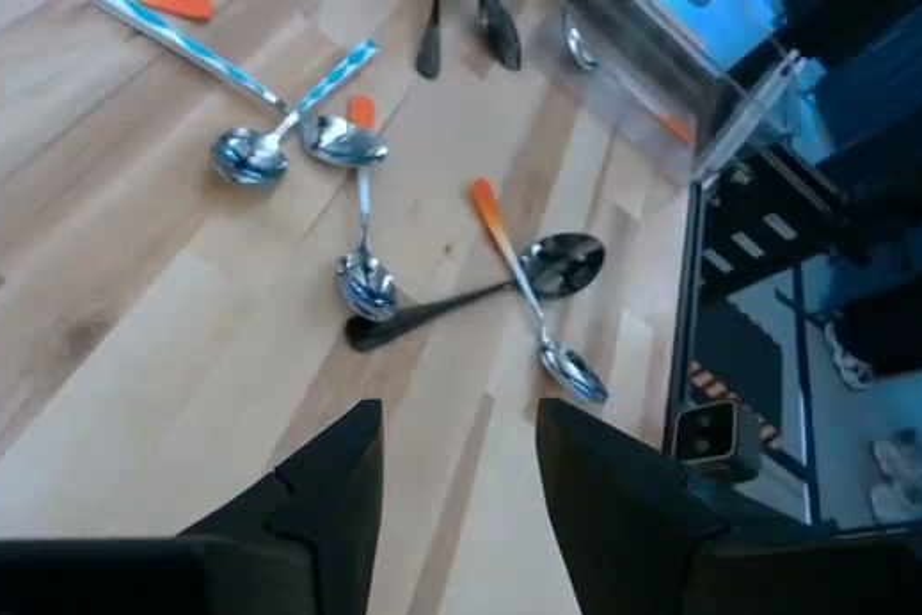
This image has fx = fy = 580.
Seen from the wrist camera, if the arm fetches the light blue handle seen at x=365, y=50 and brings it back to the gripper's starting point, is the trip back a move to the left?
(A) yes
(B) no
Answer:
B
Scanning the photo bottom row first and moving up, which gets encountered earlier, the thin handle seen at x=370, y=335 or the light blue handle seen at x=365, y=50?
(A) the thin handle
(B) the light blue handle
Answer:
A
